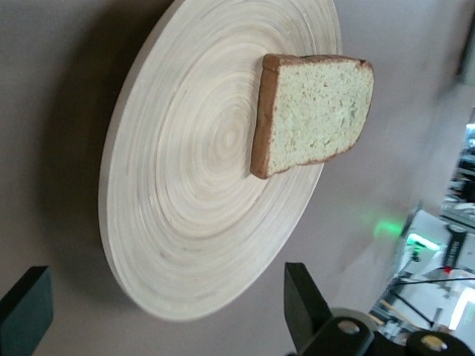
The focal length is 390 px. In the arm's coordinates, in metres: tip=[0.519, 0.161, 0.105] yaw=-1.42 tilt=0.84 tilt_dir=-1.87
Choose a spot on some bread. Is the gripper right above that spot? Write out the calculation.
Bread: pixel (314, 96)
Going straight down, the gripper lands at: (49, 178)
Error right in the picture ≈ 0.244 m
Error up in the picture ≈ -0.006 m (as if seen from straight overhead; perspective puts the point's pixel above the landing spot)
Picture right, in the arm's axes = (cos(yaw), sin(yaw)) = (cos(-1.42), sin(-1.42)) = (0.150, -0.989)
Picture up, in the arm's axes = (-sin(yaw), cos(yaw)) = (0.989, 0.150)
Move = error right × picture right + error up × picture up = 0.244 × (0.150, -0.989) + (-0.006) × (0.989, 0.150) = (0.031, -0.242) m
Target = tip + move = (0.519, 0.161) + (0.031, -0.242) = (0.550, -0.081) m
Distance to move = √(0.031² + (-0.242)²) = 0.244 m
Lined up (within 0.02 m)? 0.244 ≥ 0.02, so no
